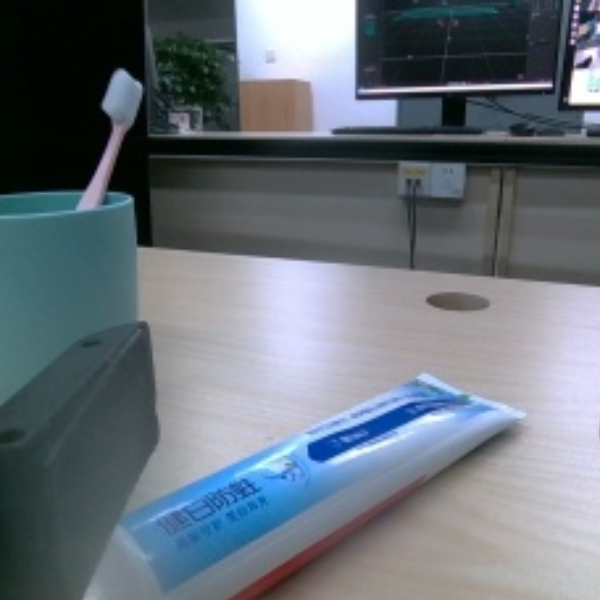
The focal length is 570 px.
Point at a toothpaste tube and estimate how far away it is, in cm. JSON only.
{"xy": [222, 538], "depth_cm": 15.3}
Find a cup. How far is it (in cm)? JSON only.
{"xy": [38, 256], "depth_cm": 23.6}
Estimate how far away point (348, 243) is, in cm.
158.9
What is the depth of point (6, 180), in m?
1.339
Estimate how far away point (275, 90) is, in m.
2.231
